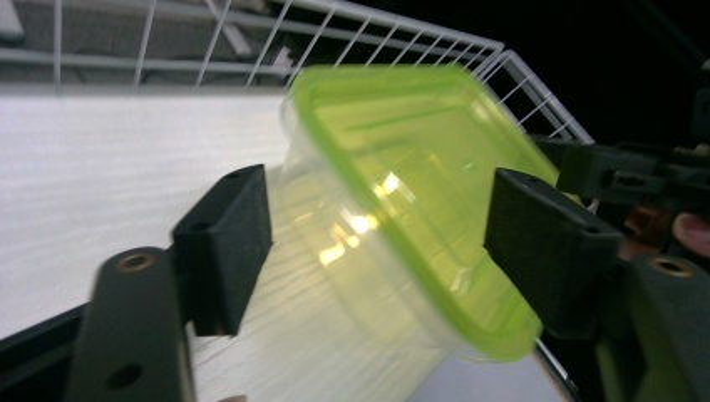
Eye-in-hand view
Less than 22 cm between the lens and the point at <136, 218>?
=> No.
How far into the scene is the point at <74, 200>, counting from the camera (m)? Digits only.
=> 0.286
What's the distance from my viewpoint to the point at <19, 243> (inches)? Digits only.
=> 9.9
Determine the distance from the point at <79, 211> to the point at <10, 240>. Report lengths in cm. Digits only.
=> 4.4
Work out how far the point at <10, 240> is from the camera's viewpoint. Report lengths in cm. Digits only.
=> 25.0
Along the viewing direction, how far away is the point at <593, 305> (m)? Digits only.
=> 0.076
